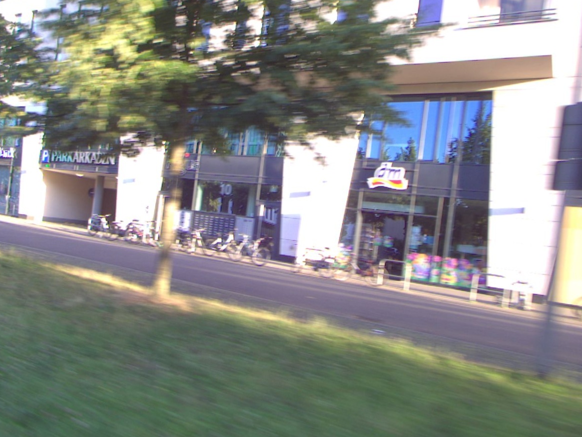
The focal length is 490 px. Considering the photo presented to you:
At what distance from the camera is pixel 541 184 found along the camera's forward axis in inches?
662

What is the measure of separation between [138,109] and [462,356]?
5506mm

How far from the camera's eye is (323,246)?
20.4m

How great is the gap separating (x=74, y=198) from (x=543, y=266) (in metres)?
28.7

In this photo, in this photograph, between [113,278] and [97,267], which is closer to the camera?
[113,278]

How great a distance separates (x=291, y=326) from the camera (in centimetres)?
682

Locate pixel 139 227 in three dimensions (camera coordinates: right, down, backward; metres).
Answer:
(-7.96, 0.45, -25.42)

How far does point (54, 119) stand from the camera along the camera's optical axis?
809 cm

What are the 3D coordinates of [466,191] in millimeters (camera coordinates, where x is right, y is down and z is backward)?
(6278, -915, -18050)

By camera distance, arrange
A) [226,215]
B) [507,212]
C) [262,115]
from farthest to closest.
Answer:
[226,215] > [507,212] > [262,115]

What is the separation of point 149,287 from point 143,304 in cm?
205

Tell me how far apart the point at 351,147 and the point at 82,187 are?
71.4 feet

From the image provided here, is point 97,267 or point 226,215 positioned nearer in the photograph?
point 97,267

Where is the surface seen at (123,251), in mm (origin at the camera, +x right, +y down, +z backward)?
(-6068, 1139, -17503)

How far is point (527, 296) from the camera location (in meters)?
16.7

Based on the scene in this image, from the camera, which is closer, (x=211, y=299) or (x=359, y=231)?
(x=211, y=299)

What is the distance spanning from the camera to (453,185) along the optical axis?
60.1ft

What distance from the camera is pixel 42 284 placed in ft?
25.6

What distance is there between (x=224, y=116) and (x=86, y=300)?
3264 mm

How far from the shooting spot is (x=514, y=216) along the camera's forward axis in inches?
674

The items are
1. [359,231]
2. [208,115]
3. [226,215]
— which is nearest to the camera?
[208,115]

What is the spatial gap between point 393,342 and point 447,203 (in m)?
12.8

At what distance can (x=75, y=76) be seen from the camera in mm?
5293
